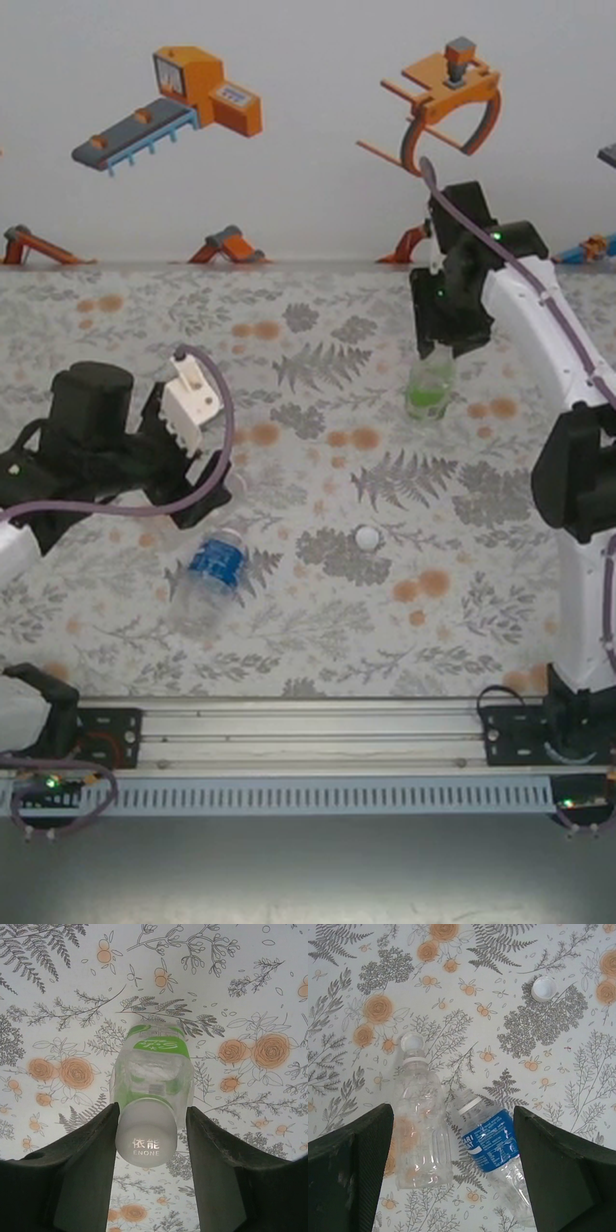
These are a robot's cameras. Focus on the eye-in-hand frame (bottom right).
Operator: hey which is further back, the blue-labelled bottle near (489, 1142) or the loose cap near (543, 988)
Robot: The loose cap.
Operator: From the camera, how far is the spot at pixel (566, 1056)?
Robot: 33.4 centimetres.
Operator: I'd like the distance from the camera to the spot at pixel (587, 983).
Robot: 34.3 centimetres.
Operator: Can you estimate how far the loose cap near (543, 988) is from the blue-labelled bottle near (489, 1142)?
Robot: 21.6 centimetres.
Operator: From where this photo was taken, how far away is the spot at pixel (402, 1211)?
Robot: 31.6 centimetres.
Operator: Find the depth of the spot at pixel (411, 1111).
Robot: 32.7 centimetres.
